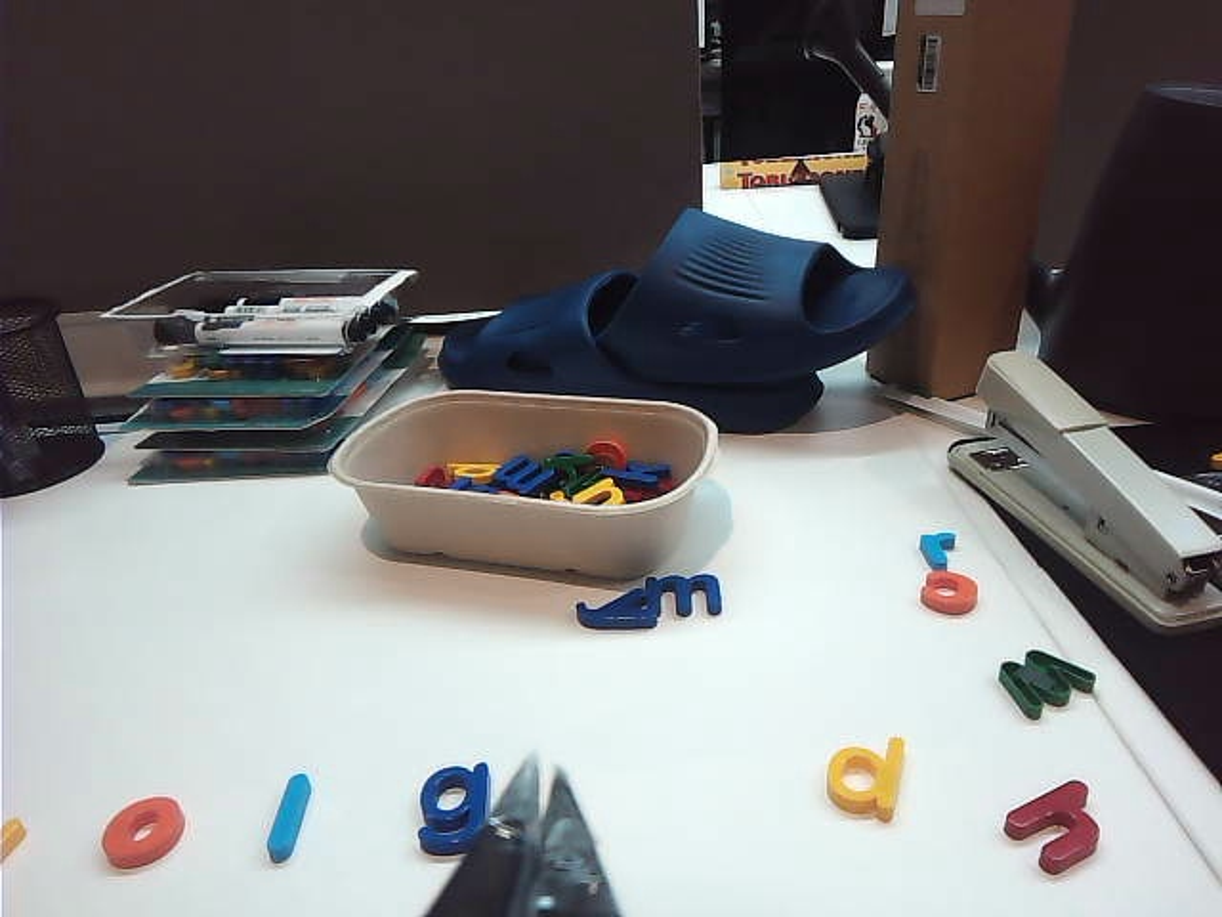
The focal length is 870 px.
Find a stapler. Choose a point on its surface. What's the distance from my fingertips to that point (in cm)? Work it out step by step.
Where the fingertips would meet: at (540, 793), depth ≈ 9.6 cm
Stapler: at (1051, 463), depth ≈ 40.6 cm
Ahead = object depth − fingertip depth = 40.6 − 9.6 = 31.0 cm
Right of the fingertips ≈ 20.8 cm
Down from the fingertips ≈ -3.4 cm
Total distance = √(ahead² + right² + down²) = √(31.0² + 20.8² + (-3.4)²) = 37.5 cm
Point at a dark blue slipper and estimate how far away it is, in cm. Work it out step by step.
Pixel: (736, 304)
Edge pixels: (637, 284), (869, 346)
Apparent size = √((869 − 637)² + (346 − 284)²) = 240 px
True size ≈ 13.9 cm
Depth = focal length × true size ÷ apparent size = 870 × 13.9 ÷ 240 = 50.4 cm
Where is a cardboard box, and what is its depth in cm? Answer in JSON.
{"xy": [978, 62], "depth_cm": 46.1}
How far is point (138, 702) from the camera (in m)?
0.355
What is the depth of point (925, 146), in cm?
50.1
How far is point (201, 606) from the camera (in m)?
0.412
